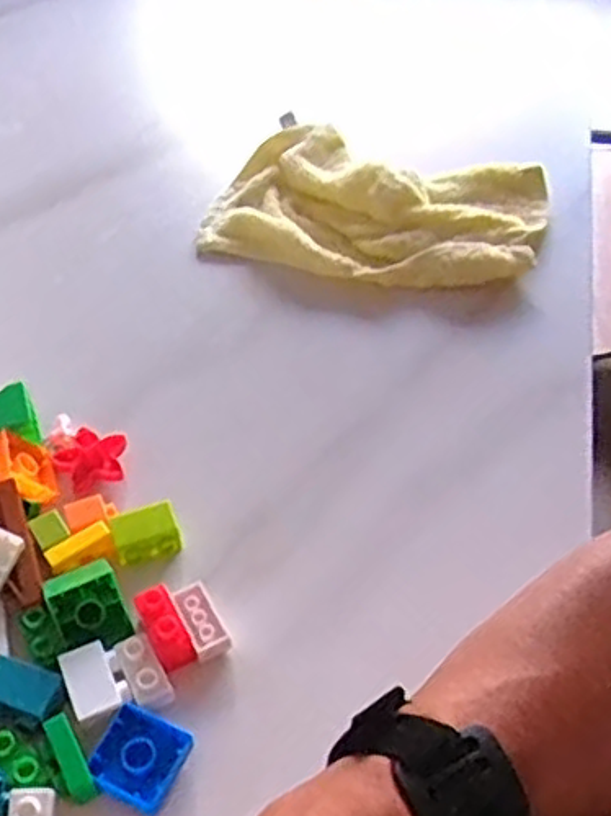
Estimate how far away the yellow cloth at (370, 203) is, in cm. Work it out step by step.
Edges: (227, 187), (542, 243)
Actual span ~ 21.0 cm
Apparent span = sqrt((542 - 227)**2 + (243 - 187)**2) = 320 px
Focal length ~ 920 px
Depth = focal length * actual span / apparent span = 920 * 21.0 / 320 = 60.4 cm
